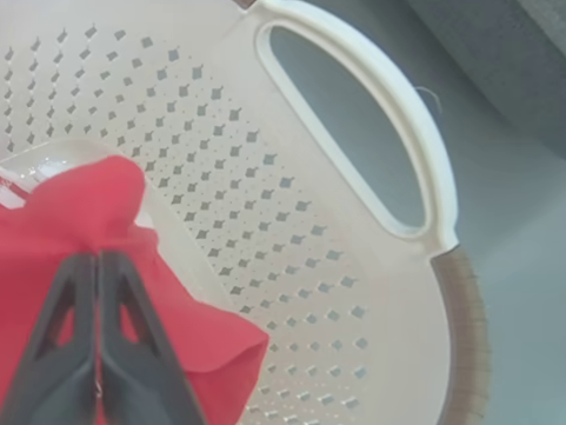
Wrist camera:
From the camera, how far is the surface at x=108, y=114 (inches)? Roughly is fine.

10 inches

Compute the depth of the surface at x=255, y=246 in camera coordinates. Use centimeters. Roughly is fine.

26 centimeters

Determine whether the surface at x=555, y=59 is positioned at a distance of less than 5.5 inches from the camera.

no

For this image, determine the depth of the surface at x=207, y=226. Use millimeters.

272 millimeters

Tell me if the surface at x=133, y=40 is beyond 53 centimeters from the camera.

no

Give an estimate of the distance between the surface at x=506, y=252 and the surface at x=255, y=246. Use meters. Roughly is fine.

0.19 meters

